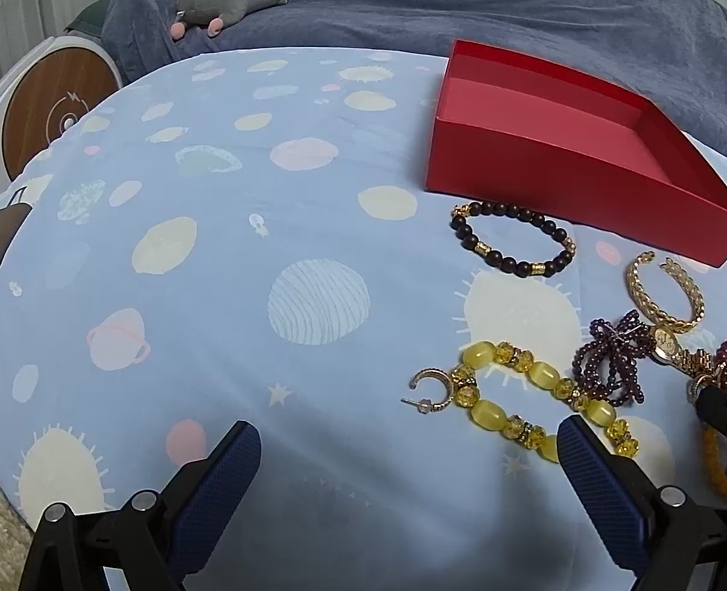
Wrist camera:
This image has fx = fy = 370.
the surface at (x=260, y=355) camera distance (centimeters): 14.9
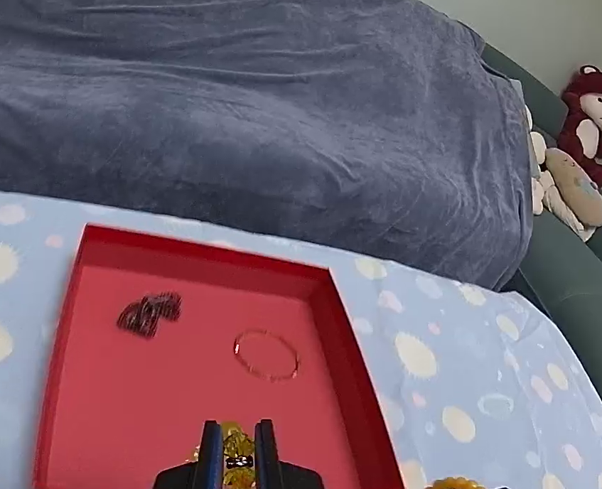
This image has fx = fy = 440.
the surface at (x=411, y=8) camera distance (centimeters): 144.5
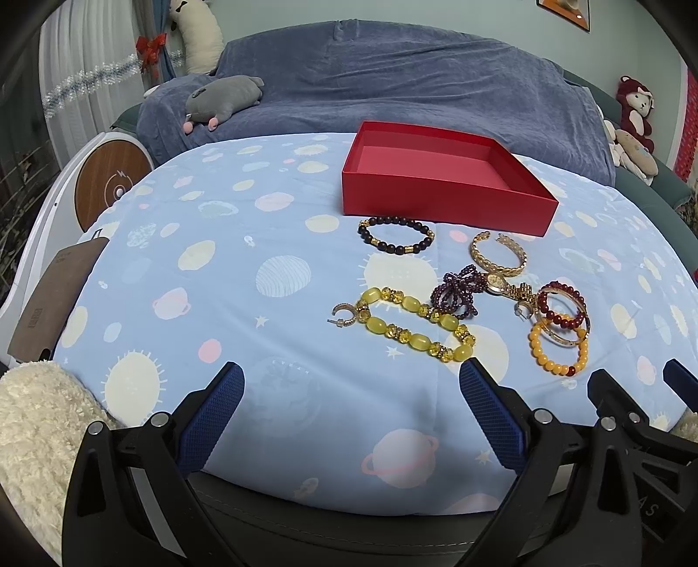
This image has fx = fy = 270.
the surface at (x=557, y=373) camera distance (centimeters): 14.2
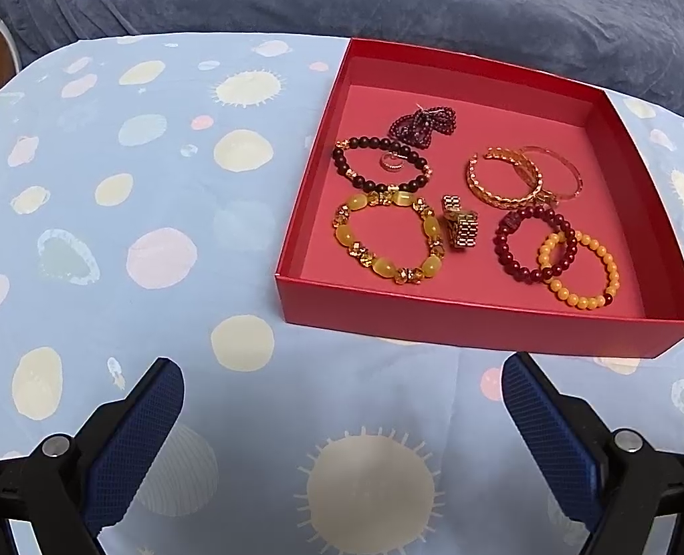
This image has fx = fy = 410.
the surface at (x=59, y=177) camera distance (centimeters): 27.9
